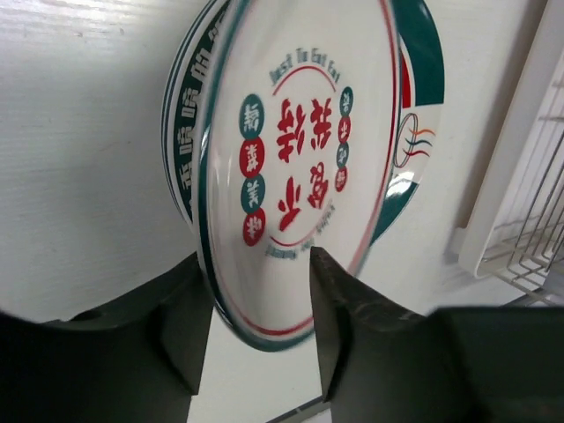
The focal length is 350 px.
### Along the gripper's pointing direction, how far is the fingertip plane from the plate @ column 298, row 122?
5 cm.

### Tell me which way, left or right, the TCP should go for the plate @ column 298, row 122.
Right.

